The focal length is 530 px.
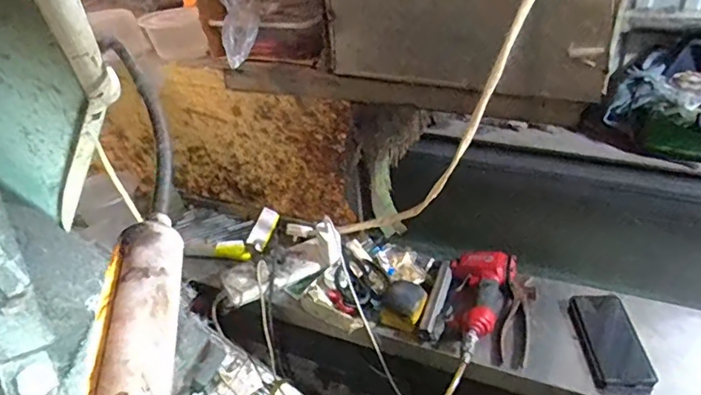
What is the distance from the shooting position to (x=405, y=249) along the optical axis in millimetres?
1102

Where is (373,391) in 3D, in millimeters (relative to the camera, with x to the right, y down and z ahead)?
(66, 549, 1479)

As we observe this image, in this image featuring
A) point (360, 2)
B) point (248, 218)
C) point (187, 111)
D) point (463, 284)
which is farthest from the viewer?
point (248, 218)

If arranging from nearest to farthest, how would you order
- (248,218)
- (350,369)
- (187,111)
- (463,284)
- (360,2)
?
(360,2) < (463,284) < (187,111) < (248,218) < (350,369)

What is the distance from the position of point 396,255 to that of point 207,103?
0.488 meters

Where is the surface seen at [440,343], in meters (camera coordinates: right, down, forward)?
(0.153, 0.248, 0.891)

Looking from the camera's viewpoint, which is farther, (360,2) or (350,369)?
(350,369)

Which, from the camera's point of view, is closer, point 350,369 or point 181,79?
point 181,79

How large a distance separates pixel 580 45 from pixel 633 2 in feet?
2.251

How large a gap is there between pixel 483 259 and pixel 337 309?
0.289m

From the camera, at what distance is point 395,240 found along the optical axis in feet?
3.787

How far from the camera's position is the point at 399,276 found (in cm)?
101.5

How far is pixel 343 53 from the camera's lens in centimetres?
88.6

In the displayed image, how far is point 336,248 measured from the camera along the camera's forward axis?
99.2 centimetres

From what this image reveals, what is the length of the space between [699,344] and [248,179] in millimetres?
880

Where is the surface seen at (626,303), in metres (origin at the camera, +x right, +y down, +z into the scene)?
(0.485, 0.187, 0.923)

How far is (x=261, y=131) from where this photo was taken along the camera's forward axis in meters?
1.043

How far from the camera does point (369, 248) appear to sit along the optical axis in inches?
41.97

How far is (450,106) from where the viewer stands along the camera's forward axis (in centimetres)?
88.6

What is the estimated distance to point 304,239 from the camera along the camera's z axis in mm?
1123

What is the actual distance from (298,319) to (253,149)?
0.355 m

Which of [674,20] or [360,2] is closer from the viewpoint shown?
[360,2]

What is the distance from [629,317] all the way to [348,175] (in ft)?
1.831
